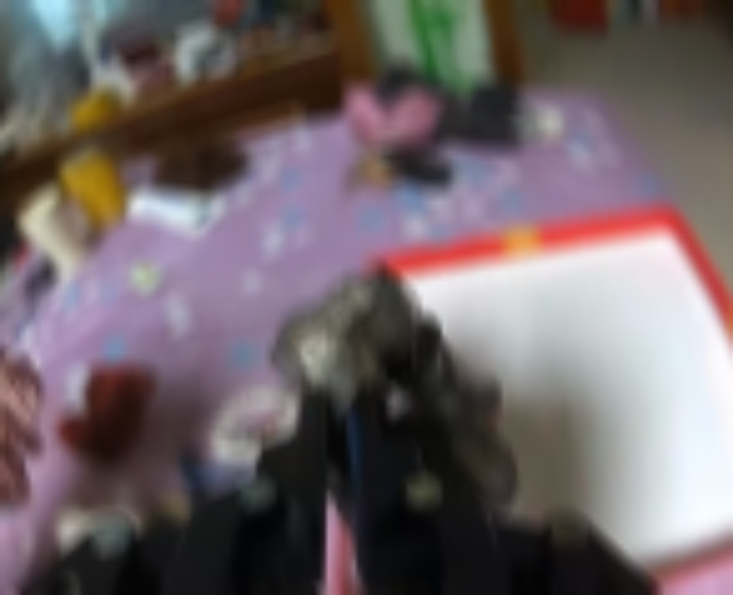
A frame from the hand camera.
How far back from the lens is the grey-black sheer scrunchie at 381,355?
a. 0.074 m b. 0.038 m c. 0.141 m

c

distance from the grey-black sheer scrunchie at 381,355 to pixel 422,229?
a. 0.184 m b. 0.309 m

b

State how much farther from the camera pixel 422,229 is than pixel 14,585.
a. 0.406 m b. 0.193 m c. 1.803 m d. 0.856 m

b

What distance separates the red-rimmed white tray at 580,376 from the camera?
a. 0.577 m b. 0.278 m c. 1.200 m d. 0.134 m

b

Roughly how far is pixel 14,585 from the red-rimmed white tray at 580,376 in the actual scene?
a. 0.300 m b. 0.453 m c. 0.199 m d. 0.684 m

b

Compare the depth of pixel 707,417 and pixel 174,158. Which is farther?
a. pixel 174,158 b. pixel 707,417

a

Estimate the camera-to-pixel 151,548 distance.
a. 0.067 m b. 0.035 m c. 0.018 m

a

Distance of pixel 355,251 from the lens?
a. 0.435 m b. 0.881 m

a

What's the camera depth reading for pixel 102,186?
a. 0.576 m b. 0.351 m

a

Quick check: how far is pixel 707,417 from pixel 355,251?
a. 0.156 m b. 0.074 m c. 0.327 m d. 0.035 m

c

